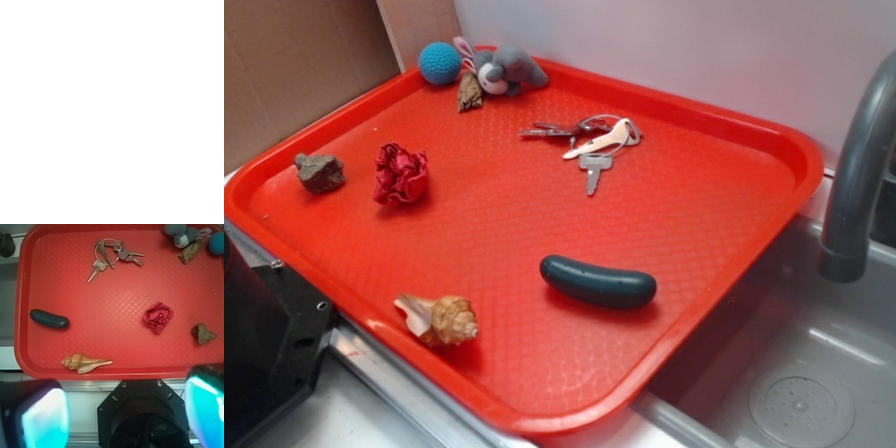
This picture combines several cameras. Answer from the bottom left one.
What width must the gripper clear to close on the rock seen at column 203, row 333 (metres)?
0.025
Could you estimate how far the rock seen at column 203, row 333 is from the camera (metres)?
0.267
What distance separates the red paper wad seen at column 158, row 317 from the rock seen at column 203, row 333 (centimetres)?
8.0
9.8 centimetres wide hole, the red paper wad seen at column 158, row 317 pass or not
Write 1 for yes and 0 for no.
1
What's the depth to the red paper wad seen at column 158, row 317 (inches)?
10.5
